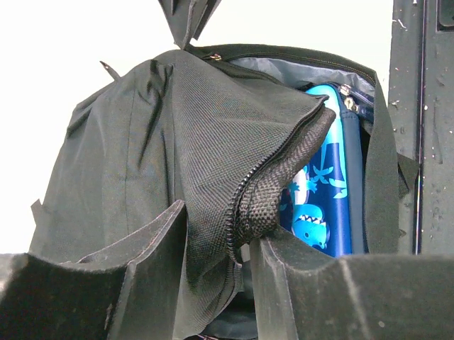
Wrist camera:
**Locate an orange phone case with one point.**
There isn't an orange phone case in this view.

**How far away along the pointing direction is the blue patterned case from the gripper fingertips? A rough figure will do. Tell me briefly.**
50 millimetres in the pointing direction.

